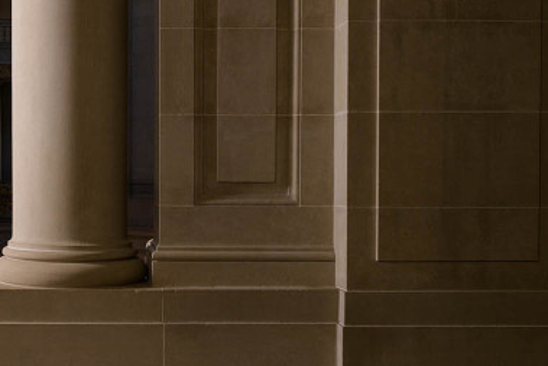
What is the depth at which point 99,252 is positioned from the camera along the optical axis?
13.9 feet

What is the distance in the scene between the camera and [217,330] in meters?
4.35

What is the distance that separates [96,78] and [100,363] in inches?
62.9

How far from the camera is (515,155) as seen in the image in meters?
4.49

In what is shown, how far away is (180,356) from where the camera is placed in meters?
4.32

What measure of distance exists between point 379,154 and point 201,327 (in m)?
1.39

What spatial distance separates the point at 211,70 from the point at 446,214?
155 cm

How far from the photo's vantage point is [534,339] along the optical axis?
455 centimetres

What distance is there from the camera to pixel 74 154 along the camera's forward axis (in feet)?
13.6

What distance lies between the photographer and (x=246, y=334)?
4396mm

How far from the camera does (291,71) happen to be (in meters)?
4.46

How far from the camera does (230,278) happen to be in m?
4.43

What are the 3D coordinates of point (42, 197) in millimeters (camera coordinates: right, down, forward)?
(-1319, 89, 4182)

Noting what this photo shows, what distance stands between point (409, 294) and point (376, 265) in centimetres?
23

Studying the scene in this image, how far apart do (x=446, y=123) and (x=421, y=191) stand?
15.9 inches

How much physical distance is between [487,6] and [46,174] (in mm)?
2657

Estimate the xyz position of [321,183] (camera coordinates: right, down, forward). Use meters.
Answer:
(0.27, -0.01, 4.53)

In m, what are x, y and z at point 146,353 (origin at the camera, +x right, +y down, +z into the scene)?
(-0.72, 0.95, 4.27)
